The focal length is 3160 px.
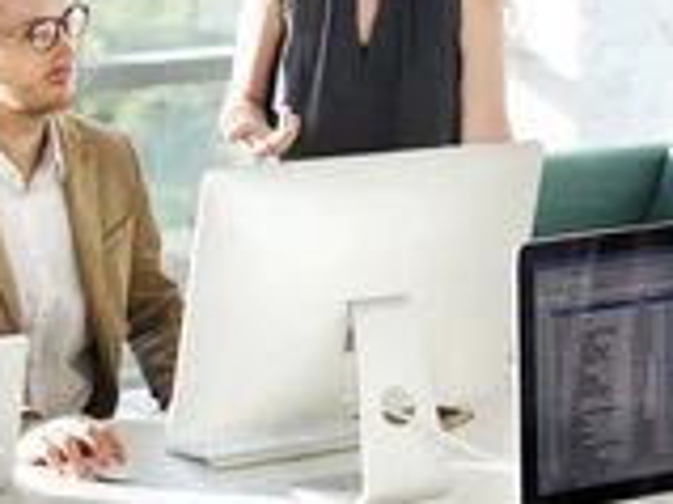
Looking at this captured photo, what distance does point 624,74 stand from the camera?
764cm

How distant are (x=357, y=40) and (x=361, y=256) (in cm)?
165

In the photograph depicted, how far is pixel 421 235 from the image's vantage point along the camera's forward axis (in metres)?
4.10

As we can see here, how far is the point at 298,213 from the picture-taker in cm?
399

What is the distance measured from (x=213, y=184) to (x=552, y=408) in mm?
577

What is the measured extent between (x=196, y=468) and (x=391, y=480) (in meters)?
0.30

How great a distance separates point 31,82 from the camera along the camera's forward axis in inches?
174

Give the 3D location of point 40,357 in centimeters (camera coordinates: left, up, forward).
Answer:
(42, -15, 448)

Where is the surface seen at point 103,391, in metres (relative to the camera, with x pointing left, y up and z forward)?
(0.33, -0.20, 4.53)

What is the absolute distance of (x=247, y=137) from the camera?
18.5 ft

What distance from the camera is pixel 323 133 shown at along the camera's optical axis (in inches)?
225

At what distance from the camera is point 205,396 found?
13.3 feet

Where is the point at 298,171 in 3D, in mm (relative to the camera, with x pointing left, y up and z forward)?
(48, 101, 3982)

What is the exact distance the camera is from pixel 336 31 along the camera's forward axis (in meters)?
5.66

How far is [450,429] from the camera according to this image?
14.4 feet
